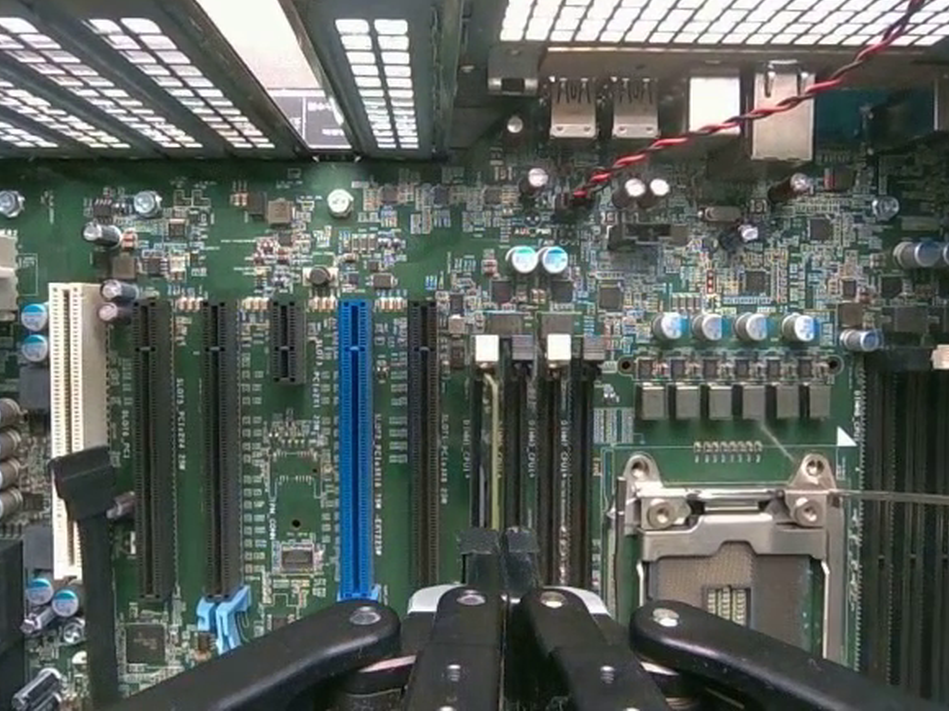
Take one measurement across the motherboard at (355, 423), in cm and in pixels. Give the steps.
True size: about 26.8 cm
Edges: (16, 436), (865, 406)
Size in the image = sqrt((865 - 16)^2 + (436 - 406)^2) = 850 px
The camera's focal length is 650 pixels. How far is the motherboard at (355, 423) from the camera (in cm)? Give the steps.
Distance = focal length * true size / size in the image = 650 * 26.8 / 850 = 20.5 cm
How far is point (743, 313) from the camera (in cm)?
20.3
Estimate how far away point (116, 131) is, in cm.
16.7
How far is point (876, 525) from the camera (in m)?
0.203
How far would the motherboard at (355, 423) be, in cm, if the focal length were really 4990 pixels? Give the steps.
Distance = focal length * true size / size in the image = 4990 * 26.8 / 850 = 157.3 cm
